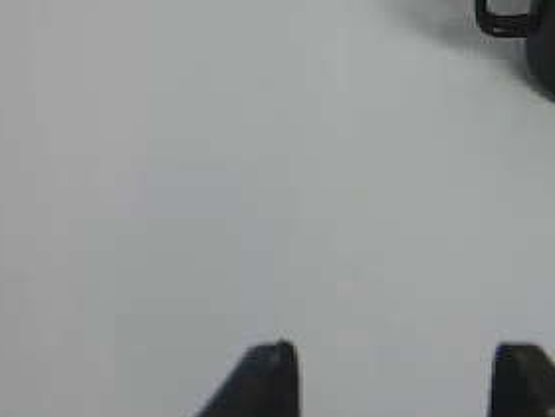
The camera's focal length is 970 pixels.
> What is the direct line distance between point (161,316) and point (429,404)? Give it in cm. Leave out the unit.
12.1
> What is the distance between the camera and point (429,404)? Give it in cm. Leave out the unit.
38.5
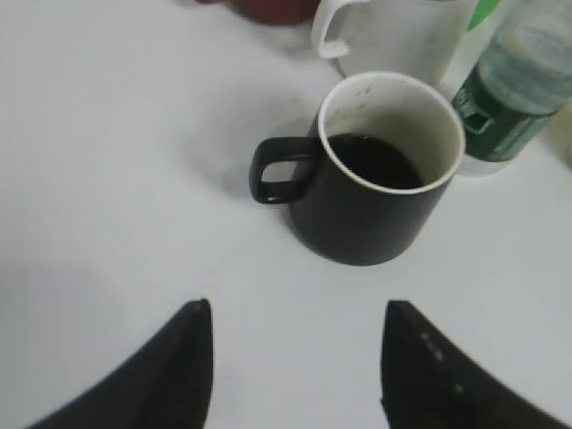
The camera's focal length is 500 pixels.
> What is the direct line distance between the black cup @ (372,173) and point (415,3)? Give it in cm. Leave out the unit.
11.3
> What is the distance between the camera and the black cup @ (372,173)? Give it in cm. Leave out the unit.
31.7
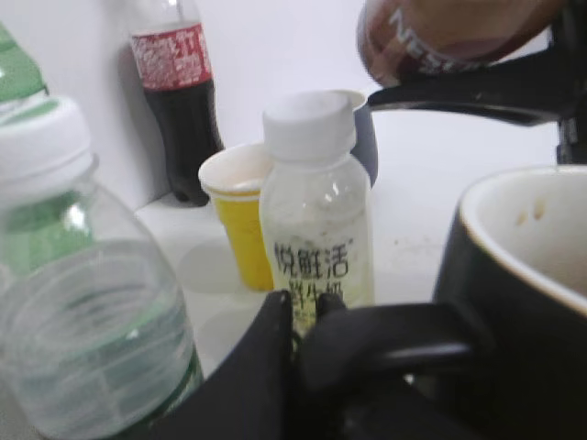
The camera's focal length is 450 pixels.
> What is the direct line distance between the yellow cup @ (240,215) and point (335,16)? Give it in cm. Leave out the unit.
46.2
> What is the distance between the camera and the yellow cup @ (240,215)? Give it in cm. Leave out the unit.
27.8
